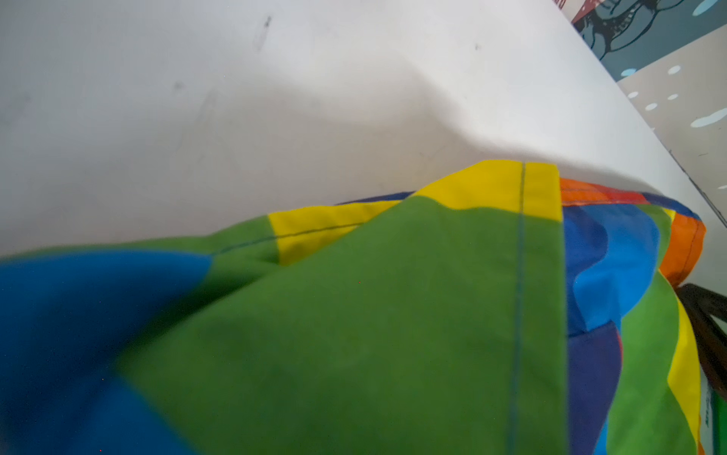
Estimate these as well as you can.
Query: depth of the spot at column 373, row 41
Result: 113 mm
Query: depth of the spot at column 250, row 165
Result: 88 mm
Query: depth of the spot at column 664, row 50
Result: 233 mm
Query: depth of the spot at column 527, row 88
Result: 163 mm
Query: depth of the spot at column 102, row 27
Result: 73 mm
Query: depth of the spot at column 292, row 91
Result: 96 mm
